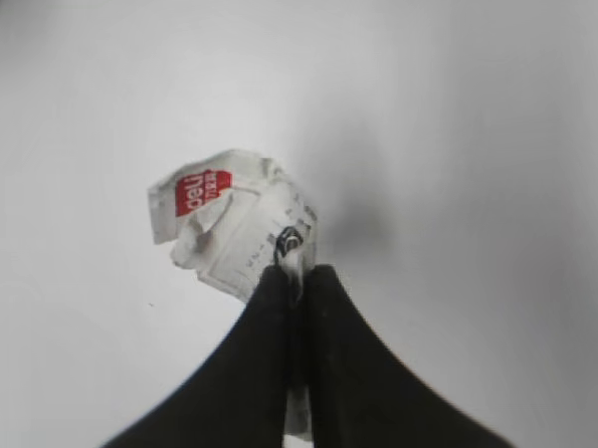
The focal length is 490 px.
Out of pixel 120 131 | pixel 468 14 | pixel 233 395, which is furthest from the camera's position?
pixel 120 131

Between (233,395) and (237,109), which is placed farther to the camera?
(237,109)

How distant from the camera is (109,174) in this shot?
8.69 inches

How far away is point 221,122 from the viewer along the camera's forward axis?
8.34 inches

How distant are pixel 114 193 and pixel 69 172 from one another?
22 millimetres

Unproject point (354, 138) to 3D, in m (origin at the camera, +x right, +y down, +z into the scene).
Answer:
(0.024, -0.037, 0.209)

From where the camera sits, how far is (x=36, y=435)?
244 mm

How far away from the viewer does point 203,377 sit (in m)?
0.076

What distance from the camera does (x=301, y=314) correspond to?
0.114m

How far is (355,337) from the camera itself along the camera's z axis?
0.087 meters

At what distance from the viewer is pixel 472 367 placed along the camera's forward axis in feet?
0.727

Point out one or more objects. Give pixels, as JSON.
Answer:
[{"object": "waste paper", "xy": [229, 228]}]

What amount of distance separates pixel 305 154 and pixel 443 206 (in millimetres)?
64

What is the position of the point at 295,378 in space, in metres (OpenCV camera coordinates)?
(-0.001, 0.035, 0.114)

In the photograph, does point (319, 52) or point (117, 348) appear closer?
point (319, 52)

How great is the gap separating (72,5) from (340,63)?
11.5cm

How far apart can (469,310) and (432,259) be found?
0.028m

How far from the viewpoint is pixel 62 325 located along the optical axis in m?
0.235
